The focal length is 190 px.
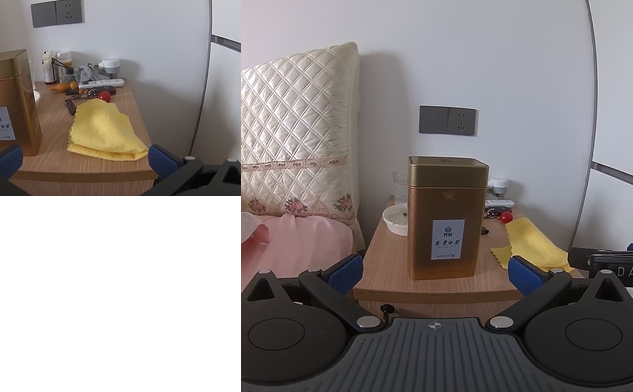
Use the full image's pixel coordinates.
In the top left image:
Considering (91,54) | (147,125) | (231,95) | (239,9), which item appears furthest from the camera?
(147,125)

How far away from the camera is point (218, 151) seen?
0.622 metres

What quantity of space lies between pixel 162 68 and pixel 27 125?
53.5cm

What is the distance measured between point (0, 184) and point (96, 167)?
240 millimetres

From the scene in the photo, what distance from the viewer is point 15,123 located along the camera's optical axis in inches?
9.85

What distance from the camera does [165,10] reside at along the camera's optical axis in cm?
60.0

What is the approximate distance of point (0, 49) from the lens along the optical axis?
1.911 ft

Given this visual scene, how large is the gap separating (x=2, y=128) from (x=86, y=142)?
0.130 metres

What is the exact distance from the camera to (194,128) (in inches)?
31.94

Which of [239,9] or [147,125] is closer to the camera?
[239,9]

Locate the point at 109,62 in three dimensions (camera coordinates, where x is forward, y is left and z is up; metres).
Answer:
(0.617, 0.032, 0.115)

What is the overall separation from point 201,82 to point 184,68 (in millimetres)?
94

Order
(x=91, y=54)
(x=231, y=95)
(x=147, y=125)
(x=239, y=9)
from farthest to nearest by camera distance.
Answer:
(x=147, y=125) → (x=91, y=54) → (x=231, y=95) → (x=239, y=9)

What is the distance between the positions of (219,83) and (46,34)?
2.015 feet

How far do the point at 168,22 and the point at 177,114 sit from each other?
14.27 inches

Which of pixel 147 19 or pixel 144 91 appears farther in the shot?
pixel 144 91

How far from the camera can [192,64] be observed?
688 millimetres

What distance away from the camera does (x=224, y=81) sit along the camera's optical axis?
1.938 ft

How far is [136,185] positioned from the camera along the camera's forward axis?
0.942 ft

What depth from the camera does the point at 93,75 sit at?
2.006 feet

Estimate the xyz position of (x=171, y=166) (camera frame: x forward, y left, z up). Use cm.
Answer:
(10.1, -2.9, -3.7)

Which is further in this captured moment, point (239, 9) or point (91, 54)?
point (91, 54)

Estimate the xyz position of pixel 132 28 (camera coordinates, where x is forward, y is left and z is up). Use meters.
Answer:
(0.618, -0.044, 0.228)
